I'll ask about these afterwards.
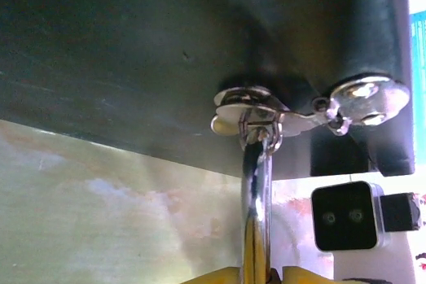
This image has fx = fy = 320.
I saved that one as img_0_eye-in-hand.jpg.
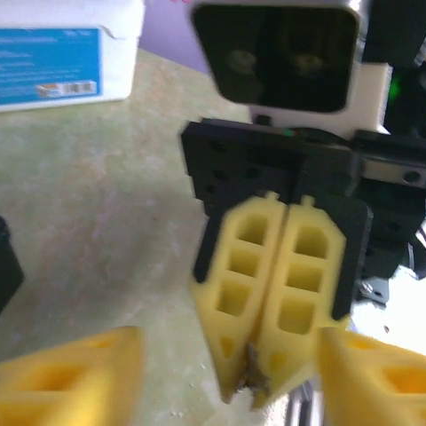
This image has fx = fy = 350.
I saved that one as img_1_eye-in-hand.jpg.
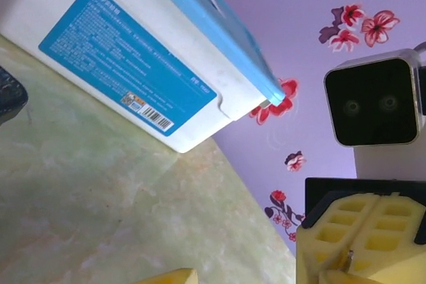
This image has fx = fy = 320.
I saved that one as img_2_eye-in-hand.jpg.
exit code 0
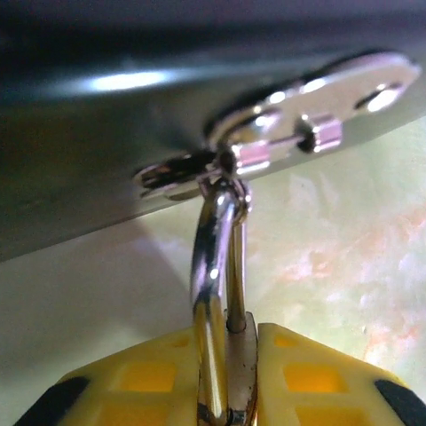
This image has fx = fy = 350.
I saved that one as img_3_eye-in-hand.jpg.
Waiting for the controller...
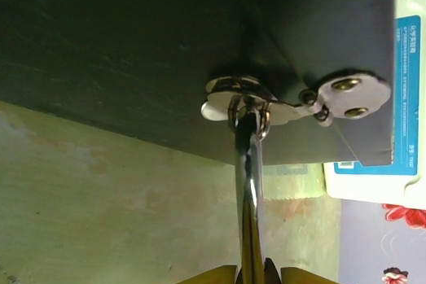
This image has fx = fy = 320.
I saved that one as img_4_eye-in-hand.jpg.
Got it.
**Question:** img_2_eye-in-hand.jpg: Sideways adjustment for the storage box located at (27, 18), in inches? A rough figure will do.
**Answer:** 9 inches to the left

